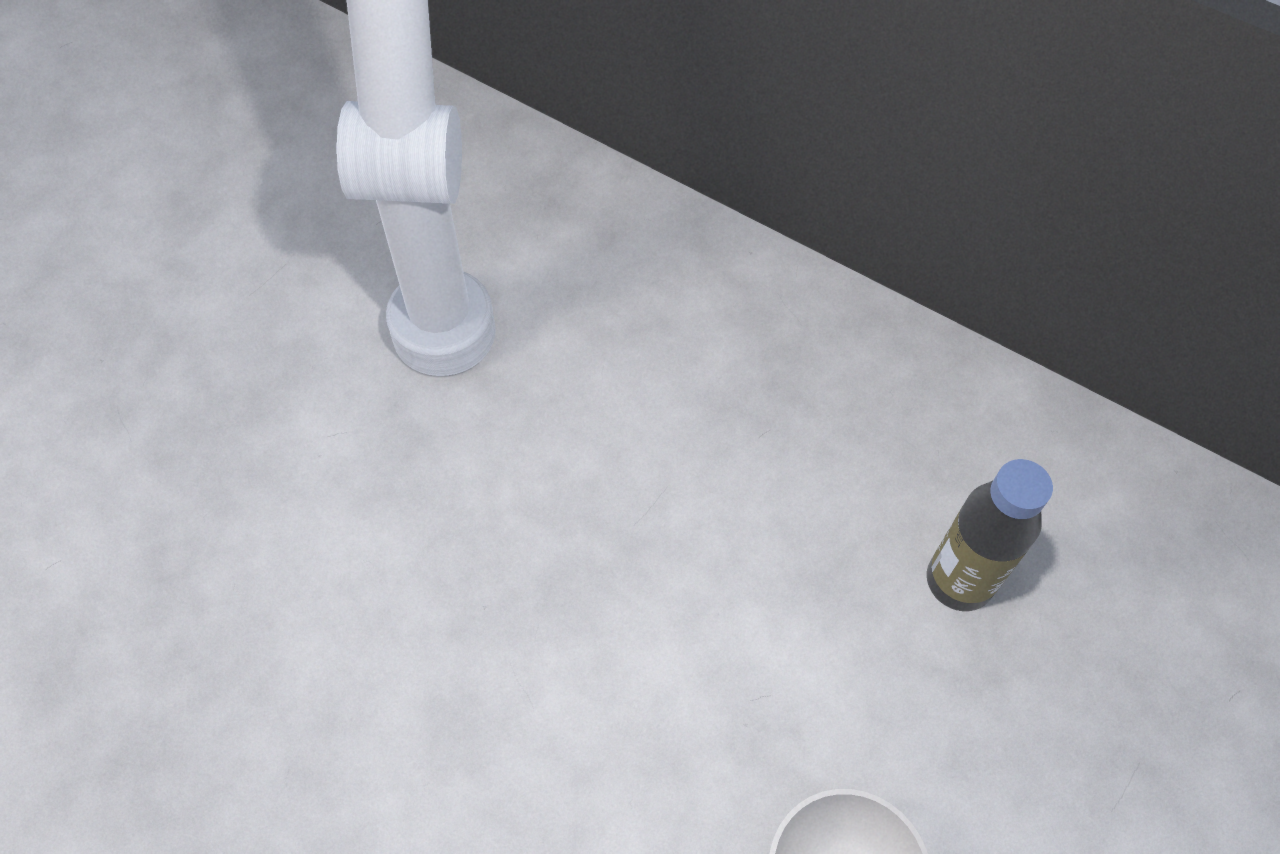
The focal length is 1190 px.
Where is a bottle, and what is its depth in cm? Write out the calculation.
Pixel: (990, 536)
Edge pixels: (959, 511), (1022, 557)
Size in pixels = √((1022 − 959)² + (557 − 511)²) = 78 px
Actual size ≈ 4.3 cm
Depth = focal length × actual size / size in pixels = 1190 × 4.3 / 78 = 65.6 cm
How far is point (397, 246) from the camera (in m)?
0.727
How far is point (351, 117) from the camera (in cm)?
65.6
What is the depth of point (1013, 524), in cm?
65.1
